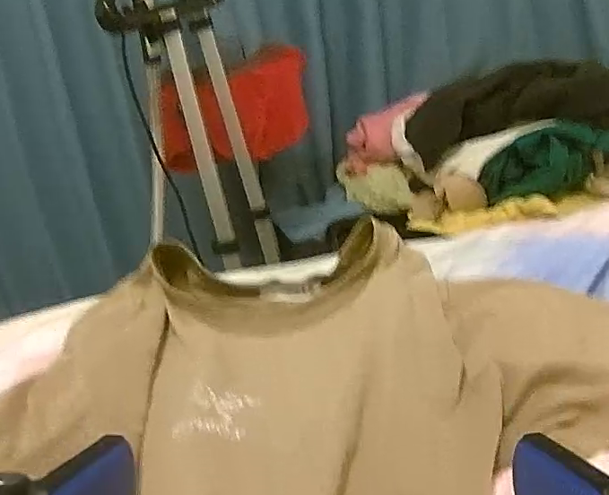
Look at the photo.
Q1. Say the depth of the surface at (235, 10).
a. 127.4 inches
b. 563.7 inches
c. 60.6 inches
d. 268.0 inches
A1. c.

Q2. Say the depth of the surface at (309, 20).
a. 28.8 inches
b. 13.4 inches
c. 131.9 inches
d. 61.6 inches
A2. d.

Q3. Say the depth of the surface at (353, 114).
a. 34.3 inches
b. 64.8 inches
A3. b.

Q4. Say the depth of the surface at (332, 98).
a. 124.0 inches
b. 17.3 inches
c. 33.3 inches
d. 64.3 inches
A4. d.

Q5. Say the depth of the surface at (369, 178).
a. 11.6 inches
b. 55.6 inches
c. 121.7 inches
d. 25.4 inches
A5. b.

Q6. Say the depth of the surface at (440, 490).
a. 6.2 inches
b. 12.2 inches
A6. b.

